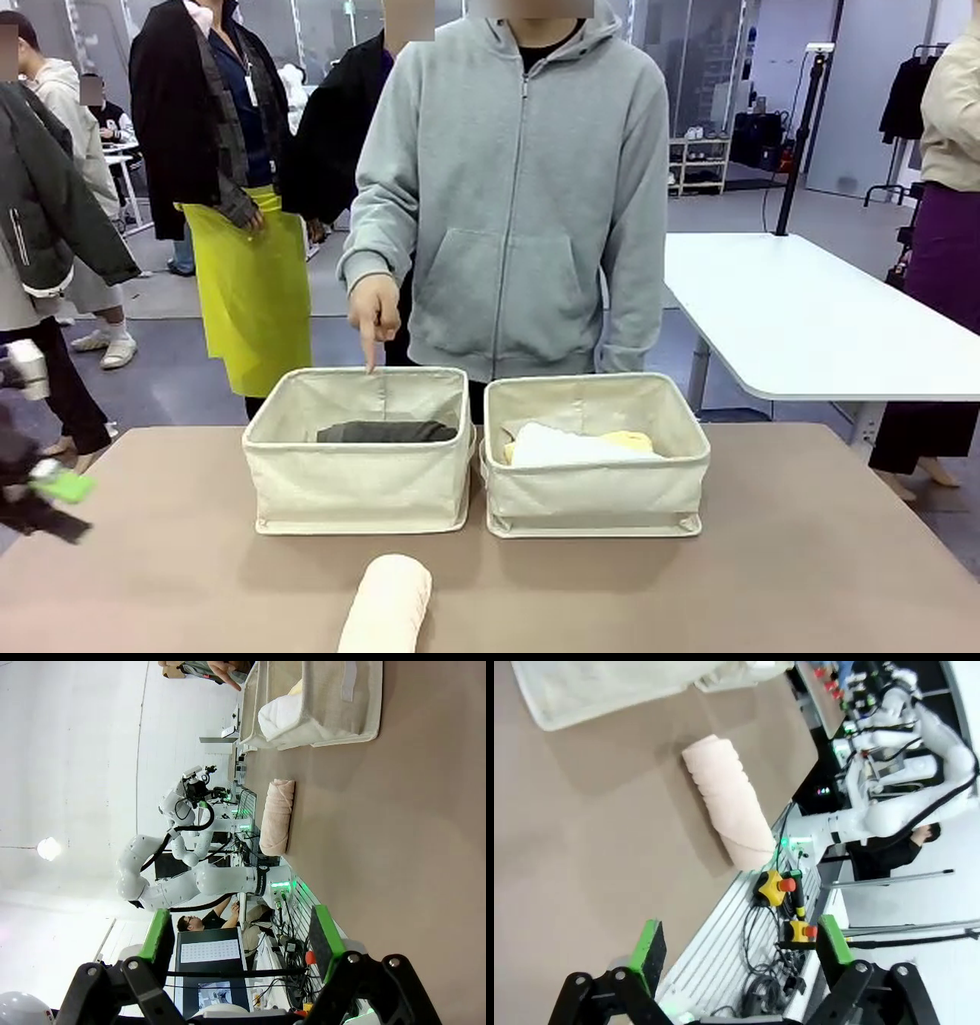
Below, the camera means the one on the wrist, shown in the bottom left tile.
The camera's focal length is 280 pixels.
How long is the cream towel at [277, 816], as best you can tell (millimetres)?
It comes to about 210 mm.
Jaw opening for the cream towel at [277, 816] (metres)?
About 0.078 m.
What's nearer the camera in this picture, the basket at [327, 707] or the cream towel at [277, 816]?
That's the basket.
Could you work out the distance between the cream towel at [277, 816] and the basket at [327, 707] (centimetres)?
Just about 41.5 cm.
